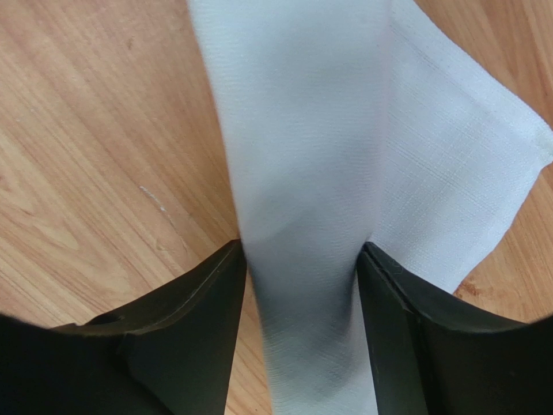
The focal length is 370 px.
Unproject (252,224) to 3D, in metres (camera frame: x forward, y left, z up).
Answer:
(0.133, 0.008, -0.006)

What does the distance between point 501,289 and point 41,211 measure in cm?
20.3

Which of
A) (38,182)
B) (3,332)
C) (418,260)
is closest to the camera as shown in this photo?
(3,332)

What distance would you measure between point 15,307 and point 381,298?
145mm

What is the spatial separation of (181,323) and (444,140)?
0.118m

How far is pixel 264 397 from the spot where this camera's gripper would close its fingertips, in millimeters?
87

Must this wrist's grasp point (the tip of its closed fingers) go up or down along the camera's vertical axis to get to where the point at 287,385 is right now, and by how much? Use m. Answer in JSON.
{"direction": "down", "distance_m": 0.055}

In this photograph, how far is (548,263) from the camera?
17.0cm

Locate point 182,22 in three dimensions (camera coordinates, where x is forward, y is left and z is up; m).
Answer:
(0.123, 0.030, 0.061)

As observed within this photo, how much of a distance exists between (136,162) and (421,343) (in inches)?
4.48

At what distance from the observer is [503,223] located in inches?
6.27

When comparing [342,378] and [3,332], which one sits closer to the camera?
[3,332]

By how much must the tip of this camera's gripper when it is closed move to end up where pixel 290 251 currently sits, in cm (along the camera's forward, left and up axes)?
(-1.8, 0.5, 0.1)

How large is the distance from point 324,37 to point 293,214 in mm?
58

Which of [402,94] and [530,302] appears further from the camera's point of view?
[530,302]

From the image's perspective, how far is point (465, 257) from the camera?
162 millimetres

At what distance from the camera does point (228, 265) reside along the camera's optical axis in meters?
0.119

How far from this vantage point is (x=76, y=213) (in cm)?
14.4

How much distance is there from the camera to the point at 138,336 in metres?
0.056

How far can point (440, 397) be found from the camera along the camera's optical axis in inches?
2.38

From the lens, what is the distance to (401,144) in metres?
0.139

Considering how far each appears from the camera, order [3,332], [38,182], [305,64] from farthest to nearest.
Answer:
[38,182] → [305,64] → [3,332]

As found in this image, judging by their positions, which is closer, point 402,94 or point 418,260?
point 402,94

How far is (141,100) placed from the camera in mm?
131

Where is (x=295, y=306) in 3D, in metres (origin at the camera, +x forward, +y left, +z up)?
(0.138, -0.008, -0.037)

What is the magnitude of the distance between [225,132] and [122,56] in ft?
0.135

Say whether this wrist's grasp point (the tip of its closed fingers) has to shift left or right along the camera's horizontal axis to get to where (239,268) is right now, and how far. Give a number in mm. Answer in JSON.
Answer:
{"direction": "left", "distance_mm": 23}
